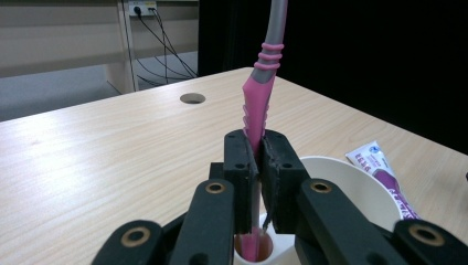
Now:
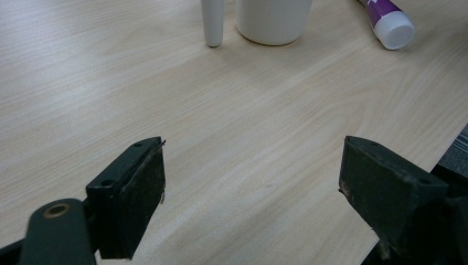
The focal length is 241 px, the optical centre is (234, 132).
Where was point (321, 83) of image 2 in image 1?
out of view
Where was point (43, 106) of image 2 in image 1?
out of view
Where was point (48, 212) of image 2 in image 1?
on the gripper
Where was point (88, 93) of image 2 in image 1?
out of view
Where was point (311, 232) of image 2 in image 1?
out of view
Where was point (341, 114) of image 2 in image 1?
out of view
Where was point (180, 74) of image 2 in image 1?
out of view
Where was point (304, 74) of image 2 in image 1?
out of view
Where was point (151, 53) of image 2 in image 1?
out of view
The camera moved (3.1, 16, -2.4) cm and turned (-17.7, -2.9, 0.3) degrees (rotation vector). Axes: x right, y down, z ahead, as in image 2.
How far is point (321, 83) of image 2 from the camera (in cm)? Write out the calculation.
Same point in image 1: out of view, so can't triangulate
Depth ≈ 20.4 cm
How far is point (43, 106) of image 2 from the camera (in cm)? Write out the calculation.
Same point in image 1: out of view, so can't triangulate
Depth ≈ 17.1 cm
